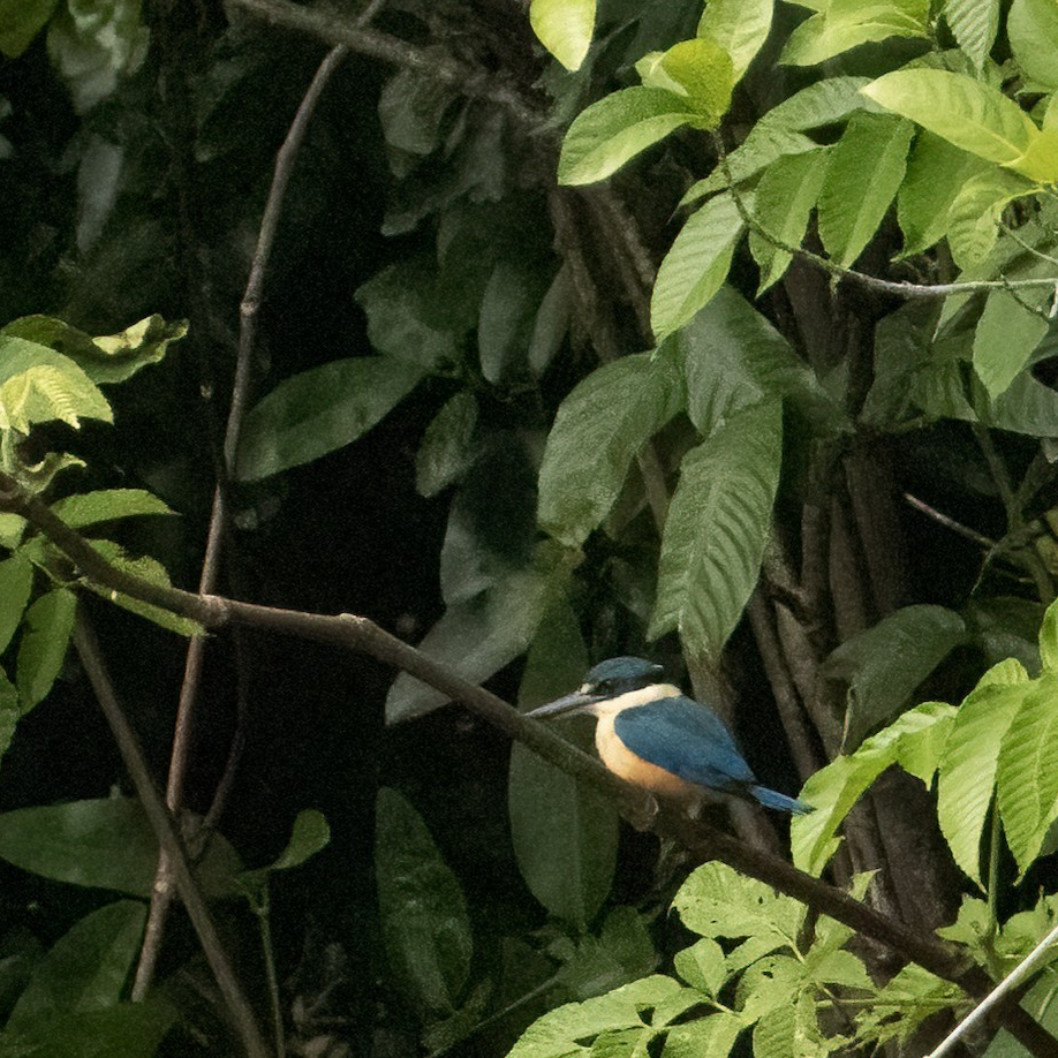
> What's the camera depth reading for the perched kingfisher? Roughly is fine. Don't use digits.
two hundred four centimetres
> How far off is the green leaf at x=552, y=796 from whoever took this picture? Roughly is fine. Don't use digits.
two hundred three centimetres
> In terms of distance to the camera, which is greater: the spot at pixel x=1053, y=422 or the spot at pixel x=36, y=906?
the spot at pixel x=36, y=906
